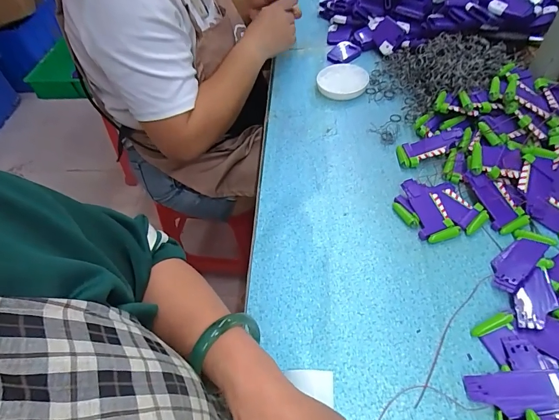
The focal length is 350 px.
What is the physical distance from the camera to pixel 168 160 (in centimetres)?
73.2

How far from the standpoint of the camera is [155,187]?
0.800 meters

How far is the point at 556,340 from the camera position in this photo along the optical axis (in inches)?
13.13

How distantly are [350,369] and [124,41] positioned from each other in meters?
0.527

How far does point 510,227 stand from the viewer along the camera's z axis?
1.399 ft

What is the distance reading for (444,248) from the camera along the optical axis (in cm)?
42.7

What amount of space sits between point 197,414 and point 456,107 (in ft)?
1.636

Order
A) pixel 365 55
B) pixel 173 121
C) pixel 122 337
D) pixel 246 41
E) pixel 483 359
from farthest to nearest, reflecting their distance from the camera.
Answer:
pixel 365 55, pixel 246 41, pixel 173 121, pixel 483 359, pixel 122 337

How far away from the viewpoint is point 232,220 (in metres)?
0.957

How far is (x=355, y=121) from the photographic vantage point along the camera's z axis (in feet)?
1.928

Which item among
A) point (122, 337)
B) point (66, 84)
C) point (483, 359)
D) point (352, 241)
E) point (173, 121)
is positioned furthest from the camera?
point (66, 84)

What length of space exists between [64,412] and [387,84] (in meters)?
0.632

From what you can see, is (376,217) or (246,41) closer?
(376,217)

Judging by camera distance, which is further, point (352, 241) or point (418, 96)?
point (418, 96)

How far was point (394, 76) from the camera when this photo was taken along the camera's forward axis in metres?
0.626

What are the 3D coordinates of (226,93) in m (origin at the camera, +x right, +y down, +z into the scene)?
(-0.091, -0.201, 0.605)

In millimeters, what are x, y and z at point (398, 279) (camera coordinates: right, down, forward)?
(140, 82, 409)

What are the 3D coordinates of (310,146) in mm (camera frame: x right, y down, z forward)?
(50, -102, 560)

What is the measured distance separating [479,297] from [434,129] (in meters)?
0.258

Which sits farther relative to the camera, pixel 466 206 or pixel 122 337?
pixel 466 206

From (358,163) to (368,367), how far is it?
287 mm

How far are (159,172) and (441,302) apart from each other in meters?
0.612

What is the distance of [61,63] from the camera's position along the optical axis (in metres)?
1.243
